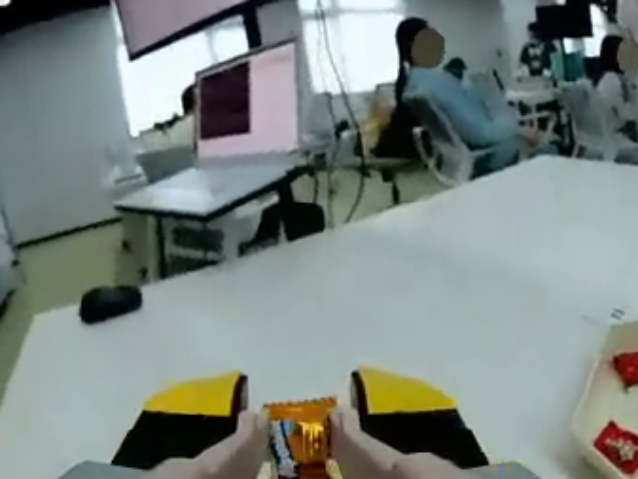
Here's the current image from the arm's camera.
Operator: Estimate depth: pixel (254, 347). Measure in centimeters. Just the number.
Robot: 40.1
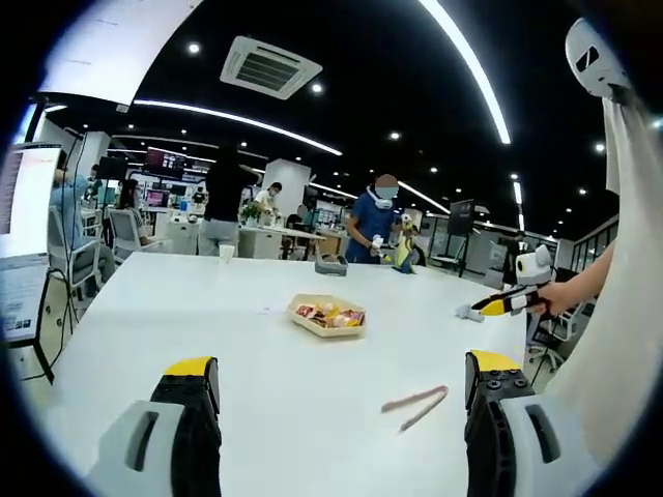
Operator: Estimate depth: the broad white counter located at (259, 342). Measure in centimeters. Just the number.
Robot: 39.0
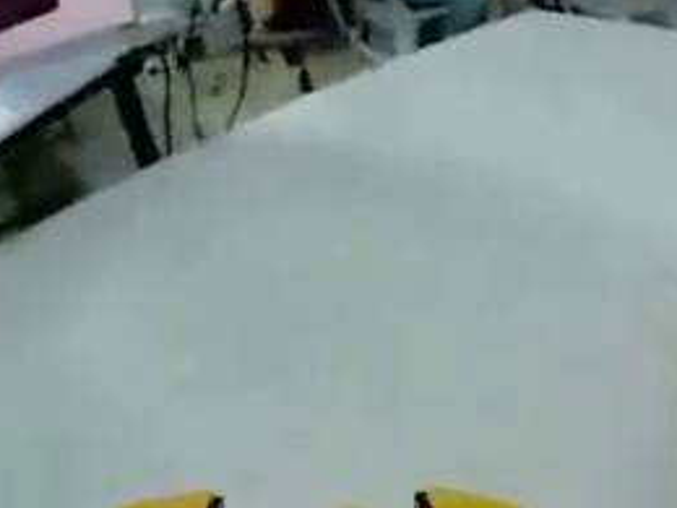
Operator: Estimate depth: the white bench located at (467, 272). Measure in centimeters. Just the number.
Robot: 30.7
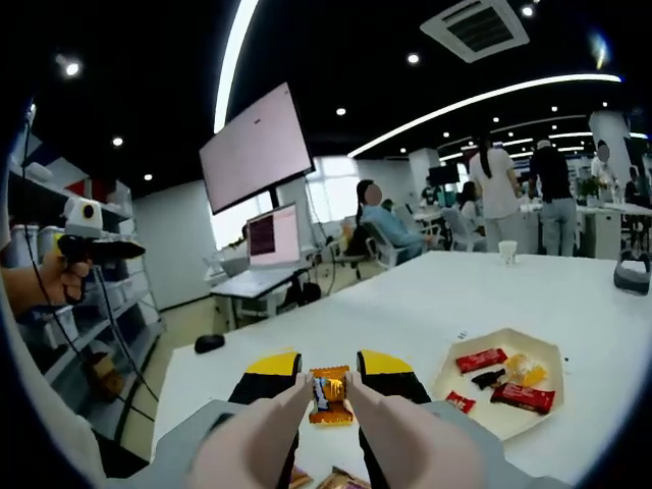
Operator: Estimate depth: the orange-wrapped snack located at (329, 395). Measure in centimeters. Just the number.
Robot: 10.0
